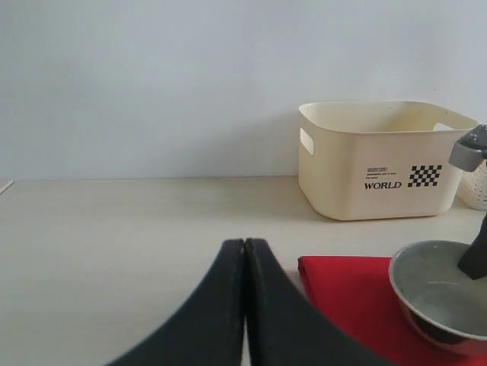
Q1. Which side of the bowl at pixel (444, 304) do I nudge, right or left, so it ends up closer to the middle of the image?
A1. right

Q2. In a list sorted by decreasing x-coordinate, would an object exactly at the image centre come before or after the bowl at pixel (444, 304)?
A2. after

